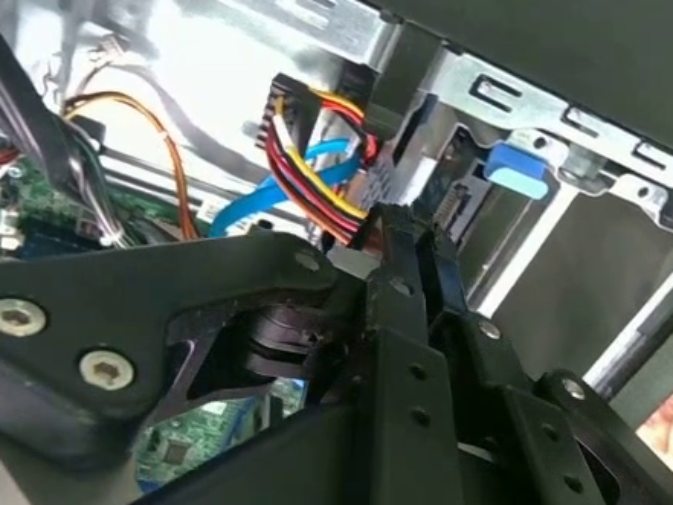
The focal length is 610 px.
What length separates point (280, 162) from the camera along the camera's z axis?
16.2 centimetres

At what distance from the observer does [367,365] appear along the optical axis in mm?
90

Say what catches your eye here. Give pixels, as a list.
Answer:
- blue wire (249, 205)
- power wire (310, 174)

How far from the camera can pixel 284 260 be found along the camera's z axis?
0.110 meters

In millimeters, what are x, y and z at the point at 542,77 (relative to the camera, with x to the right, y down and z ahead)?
(46, -39, 134)

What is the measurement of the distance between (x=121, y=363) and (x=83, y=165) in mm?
184

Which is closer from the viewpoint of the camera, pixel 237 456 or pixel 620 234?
pixel 237 456

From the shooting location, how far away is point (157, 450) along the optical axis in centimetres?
41.8

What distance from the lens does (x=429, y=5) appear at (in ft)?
0.416

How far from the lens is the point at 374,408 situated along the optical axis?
0.078 meters

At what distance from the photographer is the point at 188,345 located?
0.314 ft

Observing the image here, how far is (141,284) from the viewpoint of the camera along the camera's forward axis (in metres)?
0.085

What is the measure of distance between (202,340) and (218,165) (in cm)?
24.0

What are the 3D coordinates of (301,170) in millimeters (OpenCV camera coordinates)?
(-9, -21, 160)

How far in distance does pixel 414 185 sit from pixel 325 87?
0.148 meters

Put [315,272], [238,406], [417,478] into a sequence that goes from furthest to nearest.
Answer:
[238,406], [315,272], [417,478]

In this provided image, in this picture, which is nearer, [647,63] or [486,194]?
[647,63]

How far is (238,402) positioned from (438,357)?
0.322 m
